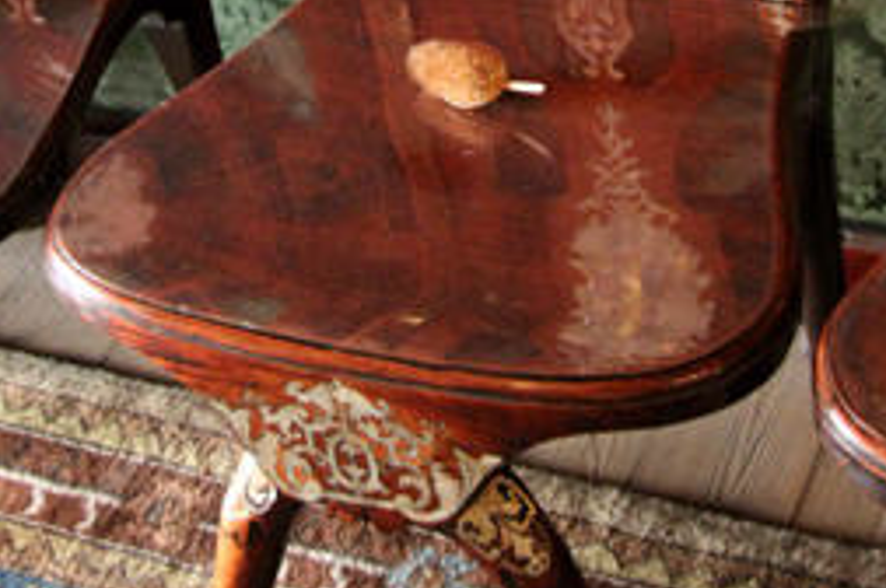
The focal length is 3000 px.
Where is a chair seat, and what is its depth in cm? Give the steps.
Pixel: (467, 204)
Edges: (54, 232), (803, 162)
Size in the image = √((803 - 54)² + (232 - 162)²) = 752 px
Real size ≈ 54.2 cm
Distance from the camera = focal length × real size / size in the image = 3000 × 54.2 / 752 = 216.2 cm
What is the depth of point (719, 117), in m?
2.209
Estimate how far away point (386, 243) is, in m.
2.124
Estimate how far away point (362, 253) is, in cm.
211.8
